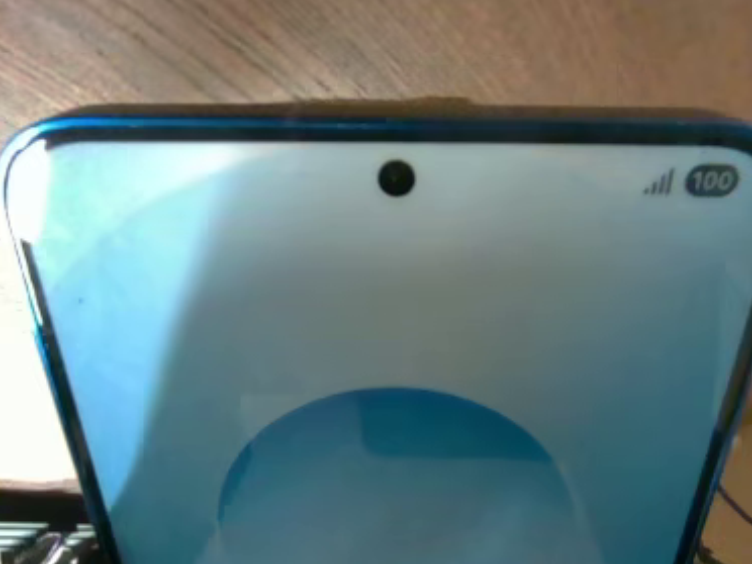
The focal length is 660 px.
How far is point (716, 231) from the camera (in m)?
0.060
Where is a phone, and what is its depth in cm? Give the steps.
Pixel: (399, 324)
Edges: (61, 415), (738, 415)
Size in the image = 738 − 61 = 677 px
Actual size ≈ 7.3 cm
Depth = focal length × actual size / size in the image = 660 × 7.3 / 677 = 7.1 cm
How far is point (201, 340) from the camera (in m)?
0.067
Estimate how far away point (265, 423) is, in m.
0.072
